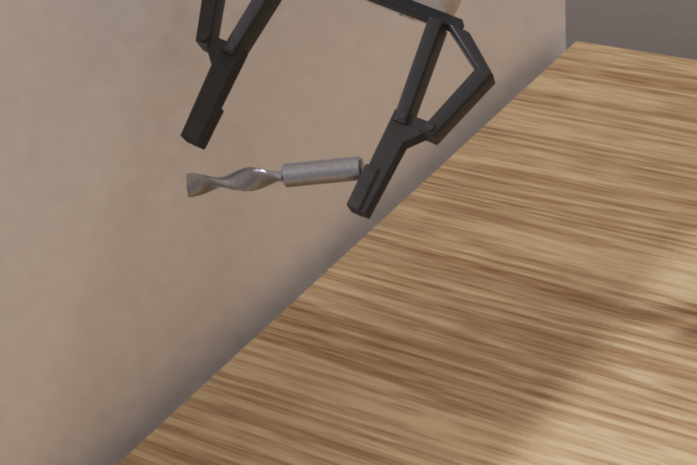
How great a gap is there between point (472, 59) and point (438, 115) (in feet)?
0.104

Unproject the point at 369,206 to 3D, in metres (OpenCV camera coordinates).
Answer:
(0.010, -0.012, 0.721)

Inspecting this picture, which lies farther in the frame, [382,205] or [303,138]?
[382,205]

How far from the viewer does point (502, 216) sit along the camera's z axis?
99.5 centimetres

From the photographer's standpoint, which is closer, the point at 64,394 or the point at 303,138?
the point at 64,394

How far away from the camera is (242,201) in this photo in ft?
2.907

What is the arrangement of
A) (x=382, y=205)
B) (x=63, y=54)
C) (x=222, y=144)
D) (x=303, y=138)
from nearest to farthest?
(x=63, y=54) < (x=222, y=144) < (x=303, y=138) < (x=382, y=205)

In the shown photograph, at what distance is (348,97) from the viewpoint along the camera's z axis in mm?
964

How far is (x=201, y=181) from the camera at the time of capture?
29.17 inches

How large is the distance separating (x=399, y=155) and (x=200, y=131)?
10.0cm

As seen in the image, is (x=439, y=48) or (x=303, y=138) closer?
(x=439, y=48)

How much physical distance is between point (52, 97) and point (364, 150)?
309 mm

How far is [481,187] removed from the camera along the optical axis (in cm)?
103.1

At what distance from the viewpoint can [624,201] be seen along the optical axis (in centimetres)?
99.8

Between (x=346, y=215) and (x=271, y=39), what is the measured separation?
16.1 centimetres

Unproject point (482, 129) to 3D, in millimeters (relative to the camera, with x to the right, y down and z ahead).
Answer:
(98, -75, 1104)

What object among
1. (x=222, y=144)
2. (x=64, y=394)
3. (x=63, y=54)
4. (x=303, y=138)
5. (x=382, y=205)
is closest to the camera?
(x=63, y=54)

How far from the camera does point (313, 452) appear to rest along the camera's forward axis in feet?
2.636

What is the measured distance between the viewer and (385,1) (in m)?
0.746

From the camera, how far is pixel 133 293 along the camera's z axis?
81.4 centimetres

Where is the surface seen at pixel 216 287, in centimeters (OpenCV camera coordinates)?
(-7.7, 3.2, 88.2)

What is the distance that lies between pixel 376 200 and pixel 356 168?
0.059ft

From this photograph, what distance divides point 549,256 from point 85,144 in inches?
12.89
